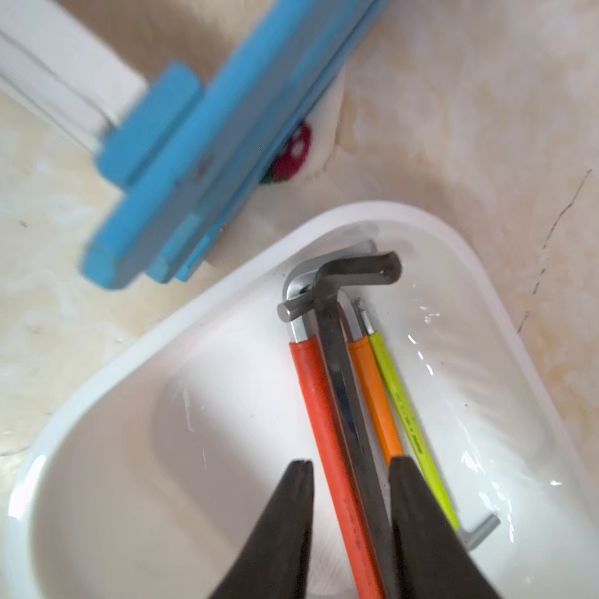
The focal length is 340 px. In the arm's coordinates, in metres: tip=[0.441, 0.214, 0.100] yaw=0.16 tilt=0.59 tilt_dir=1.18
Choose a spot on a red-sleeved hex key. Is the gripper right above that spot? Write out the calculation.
Red-sleeved hex key: pixel (325, 409)
Where the gripper would land: (296, 405)
Gap right in the picture ≈ 0.012 m
Gap up in the picture ≈ -0.001 m
Picture right, in the arm's axes = (cos(yaw), sin(yaw)) = (cos(0.16), sin(0.16)) = (0.987, 0.159)
Picture up, in the arm's axes = (-sin(yaw), cos(yaw)) = (-0.159, 0.987)
Move = gap right * picture right + gap up * picture up = 0.012 * (0.987, 0.159) + (-0.001) * (-0.159, 0.987) = (0.012, 0.001) m
Target = tip + move = (0.441, 0.214) + (0.012, 0.001) = (0.453, 0.215) m
Length of the move = sqrt(0.012^2 + 0.001^2) = 0.012 m
Lined up (within 0.02 m)? 0.012 < 0.02, so yes
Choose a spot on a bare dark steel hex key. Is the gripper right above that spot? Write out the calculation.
Bare dark steel hex key: pixel (350, 394)
Where the gripper would land: (296, 405)
Gap right in the picture ≈ 0.021 m
Gap up in the picture ≈ 0.008 m
Picture right, in the arm's axes = (cos(yaw), sin(yaw)) = (cos(0.16), sin(0.16)) = (0.987, 0.159)
Picture up, in the arm's axes = (-sin(yaw), cos(yaw)) = (-0.159, 0.987)
Move = gap right * picture right + gap up * picture up = 0.021 * (0.987, 0.159) + 0.008 * (-0.159, 0.987) = (0.019, 0.011) m
Target = tip + move = (0.441, 0.214) + (0.019, 0.011) = (0.460, 0.225) m
Length of the move = sqrt(0.019^2 + 0.011^2) = 0.022 m
Lined up (within 0.02 m)? 0.022 >= 0.02, so no
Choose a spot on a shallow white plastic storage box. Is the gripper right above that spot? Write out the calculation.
Shallow white plastic storage box: pixel (383, 213)
Where the gripper would land: (296, 405)
Gap right in the picture ≈ 0.015 m
Gap up in the picture ≈ 0.076 m
Picture right, in the arm's axes = (cos(yaw), sin(yaw)) = (cos(0.16), sin(0.16)) = (0.987, 0.159)
Picture up, in the arm's axes = (-sin(yaw), cos(yaw)) = (-0.159, 0.987)
Move = gap right * picture right + gap up * picture up = 0.015 * (0.987, 0.159) + 0.076 * (-0.159, 0.987) = (0.003, 0.077) m
Target = tip + move = (0.441, 0.214) + (0.003, 0.077) = (0.444, 0.291) m
Length of the move = sqrt(0.003^2 + 0.077^2) = 0.077 m
Lined up (within 0.02 m)? 0.077 >= 0.02, so no
